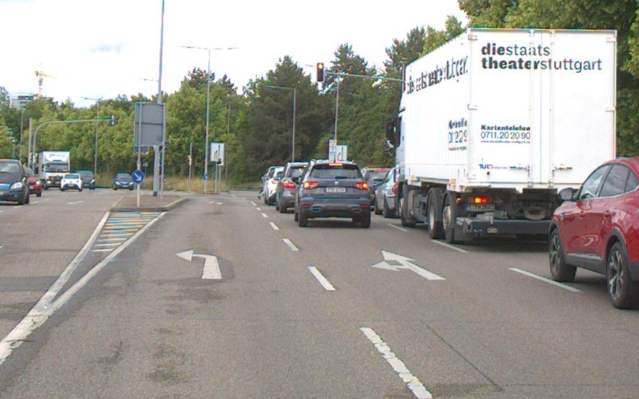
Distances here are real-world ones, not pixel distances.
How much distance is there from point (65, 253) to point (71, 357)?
9.68m

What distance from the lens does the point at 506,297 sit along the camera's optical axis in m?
12.7

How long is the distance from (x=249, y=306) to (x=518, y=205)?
9.30 meters

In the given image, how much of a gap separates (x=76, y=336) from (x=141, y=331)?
0.57 meters

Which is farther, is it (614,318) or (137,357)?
(614,318)

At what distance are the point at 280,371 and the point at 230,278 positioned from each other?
628 cm

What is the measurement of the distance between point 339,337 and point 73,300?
3409 mm

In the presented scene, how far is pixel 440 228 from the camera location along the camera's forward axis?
2268 cm

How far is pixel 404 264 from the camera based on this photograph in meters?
16.7

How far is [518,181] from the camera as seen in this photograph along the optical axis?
19376 millimetres

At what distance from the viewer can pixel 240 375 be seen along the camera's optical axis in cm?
785

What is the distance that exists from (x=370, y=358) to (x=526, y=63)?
11546 millimetres

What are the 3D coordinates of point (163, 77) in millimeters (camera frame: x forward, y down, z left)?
(51737, -5408, 7248)

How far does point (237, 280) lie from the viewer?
1419 centimetres

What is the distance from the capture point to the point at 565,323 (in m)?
10.6

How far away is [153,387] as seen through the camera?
291 inches

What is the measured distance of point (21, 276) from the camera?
46.8ft

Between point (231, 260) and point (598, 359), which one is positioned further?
point (231, 260)

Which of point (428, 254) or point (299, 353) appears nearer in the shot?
point (299, 353)

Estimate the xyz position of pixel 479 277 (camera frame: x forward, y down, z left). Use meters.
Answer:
(15.04, 0.97, -2.12)

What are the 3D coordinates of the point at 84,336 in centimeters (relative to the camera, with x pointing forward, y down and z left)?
(944, 110, 199)

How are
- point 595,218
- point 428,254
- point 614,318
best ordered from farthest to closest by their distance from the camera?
point 428,254, point 595,218, point 614,318

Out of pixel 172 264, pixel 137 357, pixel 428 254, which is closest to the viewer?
pixel 137 357
